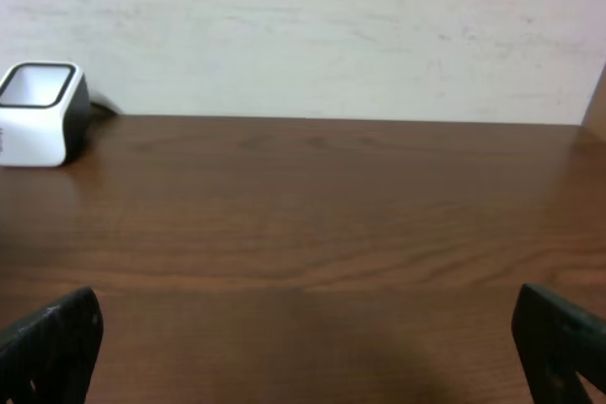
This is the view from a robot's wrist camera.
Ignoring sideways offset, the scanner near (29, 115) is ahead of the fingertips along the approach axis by 327 millimeters.
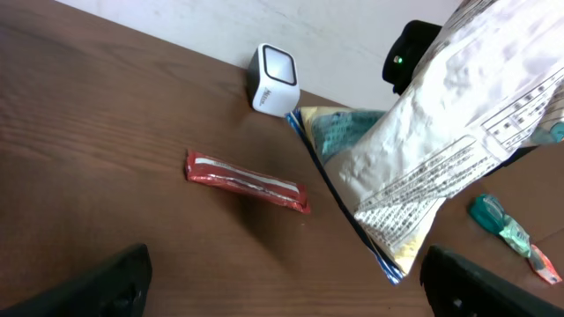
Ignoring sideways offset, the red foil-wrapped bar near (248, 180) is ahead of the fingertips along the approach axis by 269 millimeters.
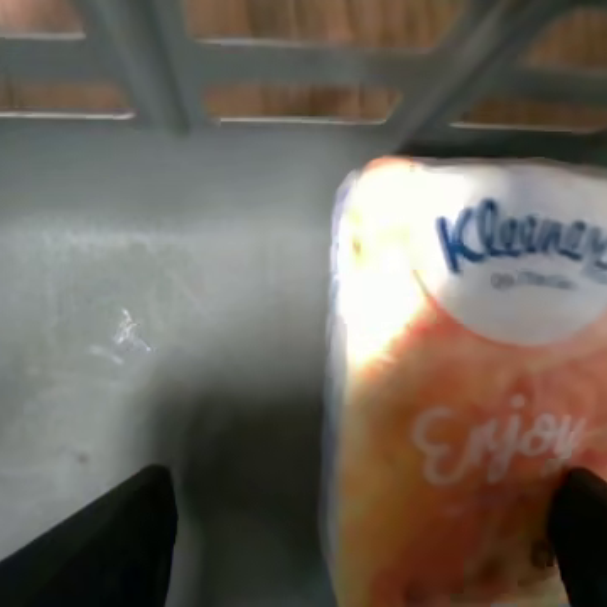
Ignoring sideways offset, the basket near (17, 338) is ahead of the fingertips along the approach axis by 11 millimeters.
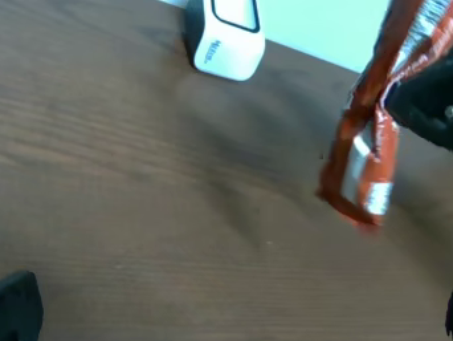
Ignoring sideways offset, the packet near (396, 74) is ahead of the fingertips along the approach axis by 143 millimeters.
